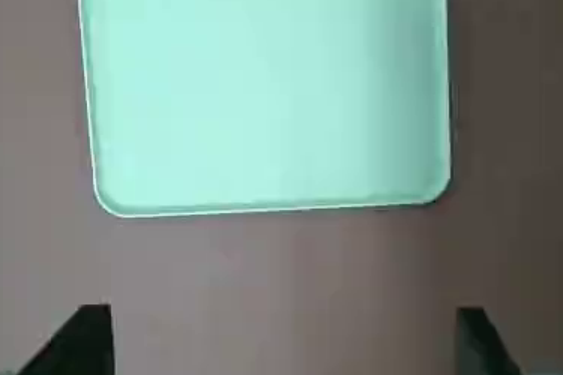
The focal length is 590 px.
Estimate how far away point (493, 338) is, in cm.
12.0
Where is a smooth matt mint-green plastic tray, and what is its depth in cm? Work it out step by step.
Pixel: (257, 81)
Edge pixels: (88, 91), (446, 74)
Size in pixels = √((446 - 88)² + (91 - 74)²) = 358 px
True size ≈ 38.5 cm
Distance from the camera = focal length × true size / size in pixels = 590 × 38.5 / 358 = 63.4 cm
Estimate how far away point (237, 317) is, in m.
0.65
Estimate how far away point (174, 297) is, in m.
0.65
